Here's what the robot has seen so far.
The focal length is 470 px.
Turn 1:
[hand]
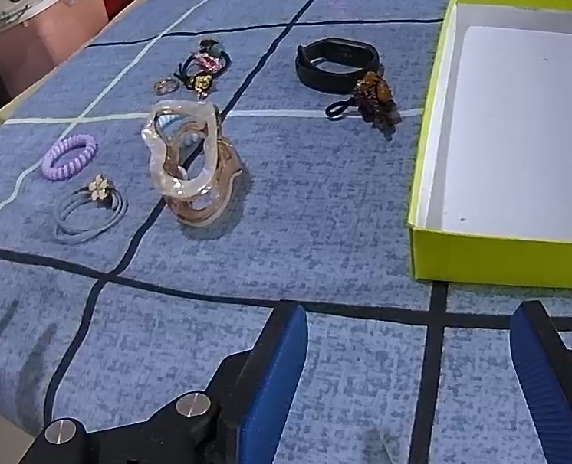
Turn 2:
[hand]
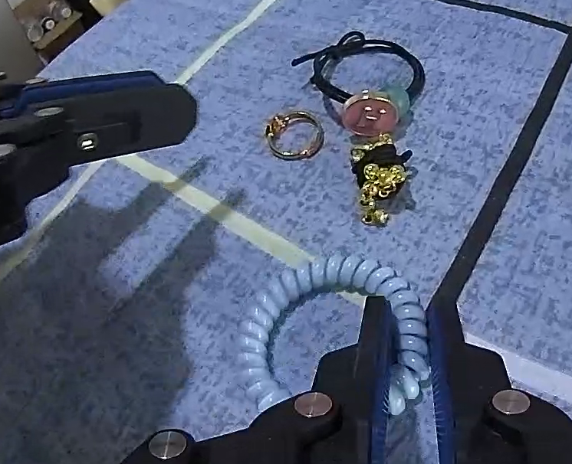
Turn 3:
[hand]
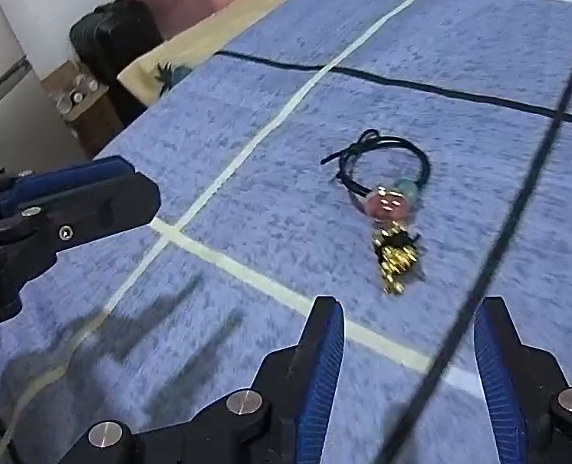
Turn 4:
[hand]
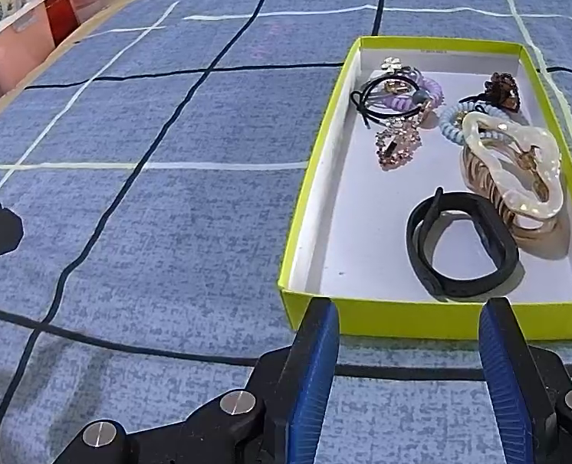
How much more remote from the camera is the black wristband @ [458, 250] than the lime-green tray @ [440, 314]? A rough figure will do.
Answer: The front-to-back separation from the lime-green tray @ [440, 314] back to the black wristband @ [458, 250] is 0.05 meters.
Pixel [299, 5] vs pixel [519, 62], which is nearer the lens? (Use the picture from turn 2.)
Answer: Of pixel [299, 5] and pixel [519, 62], the shallower in depth is pixel [519, 62].
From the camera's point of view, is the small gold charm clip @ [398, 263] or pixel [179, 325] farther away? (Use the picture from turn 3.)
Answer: Between pixel [179, 325] and the small gold charm clip @ [398, 263], the object deeper in the scene is pixel [179, 325].
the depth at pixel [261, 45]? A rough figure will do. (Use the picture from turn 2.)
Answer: Looking through the camera, pixel [261, 45] is about 0.22 meters away.
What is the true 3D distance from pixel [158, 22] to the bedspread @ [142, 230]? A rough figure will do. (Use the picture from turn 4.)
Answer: In the real scene, pixel [158, 22] and the bedspread @ [142, 230] are separated by 0.43 meters, point to point.
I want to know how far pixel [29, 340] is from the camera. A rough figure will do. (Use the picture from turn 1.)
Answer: Looking through the camera, pixel [29, 340] is about 0.22 meters away.
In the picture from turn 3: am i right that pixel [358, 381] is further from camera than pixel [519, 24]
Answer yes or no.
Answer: no
